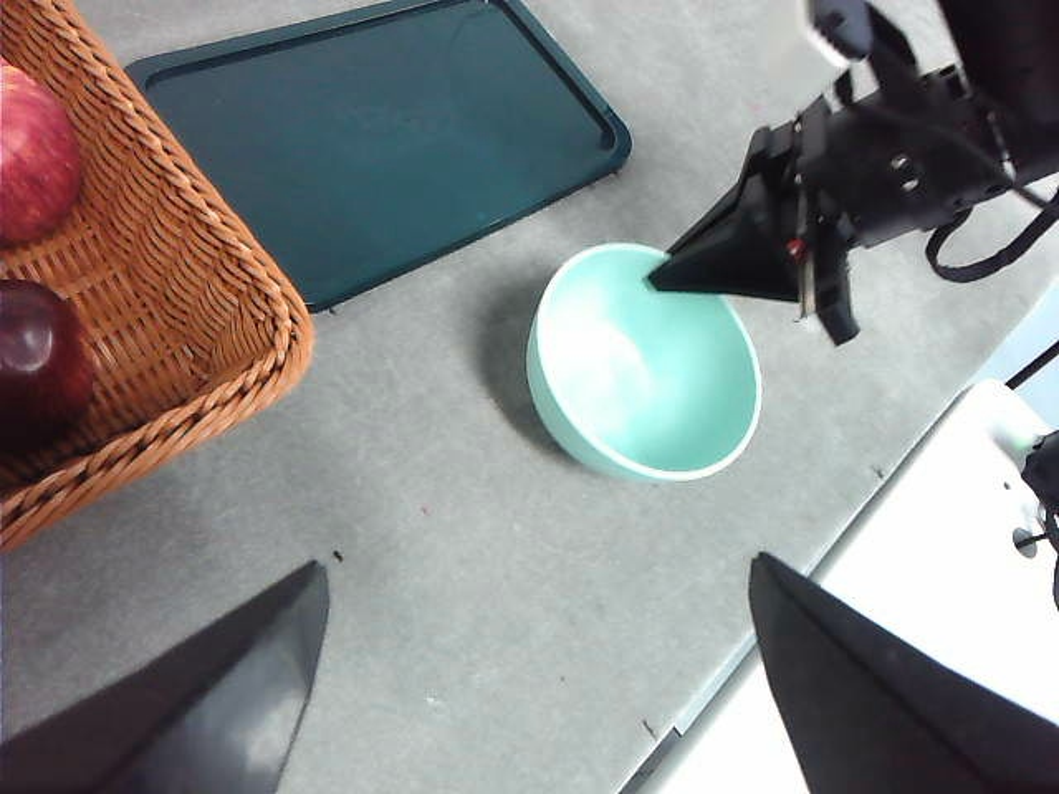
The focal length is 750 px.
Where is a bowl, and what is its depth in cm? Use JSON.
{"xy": [637, 373], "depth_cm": 41.8}
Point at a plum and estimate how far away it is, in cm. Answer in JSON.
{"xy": [33, 356], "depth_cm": 25.6}
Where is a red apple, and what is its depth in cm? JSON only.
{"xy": [25, 166], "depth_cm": 28.0}
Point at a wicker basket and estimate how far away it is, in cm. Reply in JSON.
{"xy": [182, 282], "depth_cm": 31.9}
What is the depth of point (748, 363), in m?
0.382
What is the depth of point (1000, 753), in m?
0.070
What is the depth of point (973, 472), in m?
0.482
